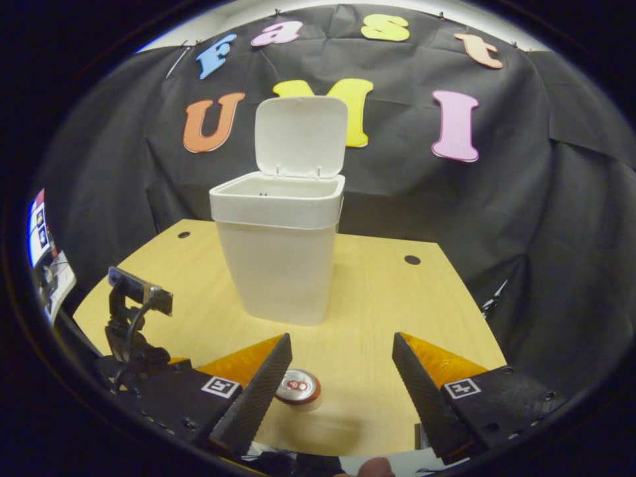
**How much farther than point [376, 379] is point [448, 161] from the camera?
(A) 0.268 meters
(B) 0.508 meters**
A

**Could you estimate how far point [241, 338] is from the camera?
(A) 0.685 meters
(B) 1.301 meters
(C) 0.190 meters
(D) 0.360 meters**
D

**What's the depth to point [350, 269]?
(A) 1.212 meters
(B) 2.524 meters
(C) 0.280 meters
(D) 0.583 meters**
D

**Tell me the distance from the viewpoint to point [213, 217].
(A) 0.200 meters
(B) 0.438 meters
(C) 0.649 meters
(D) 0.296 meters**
D

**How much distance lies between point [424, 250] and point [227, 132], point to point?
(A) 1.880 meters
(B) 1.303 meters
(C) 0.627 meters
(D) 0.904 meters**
D

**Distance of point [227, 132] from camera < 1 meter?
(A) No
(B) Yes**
B

